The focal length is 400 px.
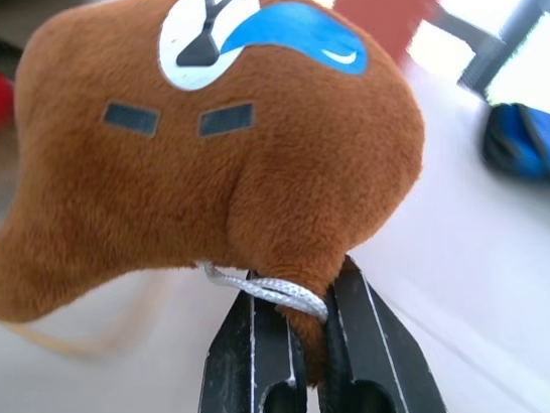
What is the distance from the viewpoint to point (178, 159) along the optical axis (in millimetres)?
85

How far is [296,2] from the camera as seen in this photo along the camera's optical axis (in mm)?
98

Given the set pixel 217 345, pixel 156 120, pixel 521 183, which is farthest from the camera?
pixel 521 183

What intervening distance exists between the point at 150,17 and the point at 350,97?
56 mm

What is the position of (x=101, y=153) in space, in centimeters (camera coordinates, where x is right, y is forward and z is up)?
(-4.0, 8.9, 1.2)

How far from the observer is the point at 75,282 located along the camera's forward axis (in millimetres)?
97

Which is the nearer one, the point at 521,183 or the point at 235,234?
the point at 235,234

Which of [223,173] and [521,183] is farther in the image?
[521,183]

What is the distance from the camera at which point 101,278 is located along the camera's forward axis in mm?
99

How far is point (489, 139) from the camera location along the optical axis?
1.398 ft

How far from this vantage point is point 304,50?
0.093 metres

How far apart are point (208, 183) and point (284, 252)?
0.023m

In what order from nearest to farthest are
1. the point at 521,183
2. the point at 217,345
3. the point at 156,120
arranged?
the point at 217,345 < the point at 156,120 < the point at 521,183

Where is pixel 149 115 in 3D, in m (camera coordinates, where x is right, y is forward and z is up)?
(-0.028, 0.089, 0.021)

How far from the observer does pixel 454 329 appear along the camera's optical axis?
0.783 ft

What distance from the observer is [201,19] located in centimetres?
9.7

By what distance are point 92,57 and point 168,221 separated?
1.83 inches

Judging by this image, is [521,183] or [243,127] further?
[521,183]

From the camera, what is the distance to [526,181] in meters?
0.411

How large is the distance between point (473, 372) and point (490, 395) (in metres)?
0.013

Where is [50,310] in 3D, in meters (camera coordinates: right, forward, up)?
(-0.060, 0.102, -0.028)

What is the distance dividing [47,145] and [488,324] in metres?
0.261

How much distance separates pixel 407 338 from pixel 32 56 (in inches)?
4.42
